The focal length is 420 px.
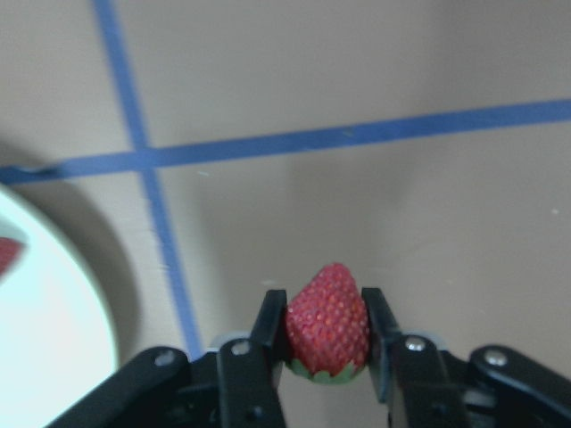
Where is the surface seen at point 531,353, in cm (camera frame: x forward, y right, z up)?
(23.4, 13.4, -7.9)

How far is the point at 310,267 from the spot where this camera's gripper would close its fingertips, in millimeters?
61

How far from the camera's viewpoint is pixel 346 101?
0.19m

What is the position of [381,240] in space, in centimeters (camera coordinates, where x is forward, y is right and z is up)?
(21.3, 4.5, -1.4)

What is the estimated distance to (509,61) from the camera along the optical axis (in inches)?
7.13

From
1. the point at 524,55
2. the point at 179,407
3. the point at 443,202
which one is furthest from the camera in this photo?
the point at 443,202

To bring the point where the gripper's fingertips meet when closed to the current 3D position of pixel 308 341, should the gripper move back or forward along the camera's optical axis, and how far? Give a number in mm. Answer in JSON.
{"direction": "back", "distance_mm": 31}

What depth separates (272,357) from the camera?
0.385ft

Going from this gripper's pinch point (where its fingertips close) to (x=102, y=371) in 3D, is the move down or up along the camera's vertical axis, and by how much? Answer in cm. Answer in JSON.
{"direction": "down", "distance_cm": 4.6}

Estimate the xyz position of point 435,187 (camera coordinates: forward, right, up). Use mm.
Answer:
(202, 69, 12)

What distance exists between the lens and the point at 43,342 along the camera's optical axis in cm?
23.2

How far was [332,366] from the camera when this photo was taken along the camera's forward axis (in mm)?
125

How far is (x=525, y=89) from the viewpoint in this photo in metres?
0.18

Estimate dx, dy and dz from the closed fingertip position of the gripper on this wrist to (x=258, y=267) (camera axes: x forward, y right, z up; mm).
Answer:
(61, -30, 10)

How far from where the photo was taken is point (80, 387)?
0.758ft

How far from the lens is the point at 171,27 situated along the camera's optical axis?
0.18m

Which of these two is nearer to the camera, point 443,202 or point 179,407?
point 179,407

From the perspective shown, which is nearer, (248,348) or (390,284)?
(248,348)

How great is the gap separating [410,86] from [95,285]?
0.18 meters

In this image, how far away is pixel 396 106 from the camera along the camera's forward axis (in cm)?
18.9

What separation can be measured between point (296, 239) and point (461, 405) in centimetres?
13.9

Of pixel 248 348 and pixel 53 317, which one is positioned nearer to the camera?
pixel 248 348

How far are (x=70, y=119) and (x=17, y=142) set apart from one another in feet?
0.10

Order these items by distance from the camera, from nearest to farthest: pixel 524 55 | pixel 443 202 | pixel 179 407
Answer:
1. pixel 179 407
2. pixel 524 55
3. pixel 443 202

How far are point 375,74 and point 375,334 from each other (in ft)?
0.38

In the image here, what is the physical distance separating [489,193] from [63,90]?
20.6 cm

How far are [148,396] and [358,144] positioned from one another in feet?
0.46
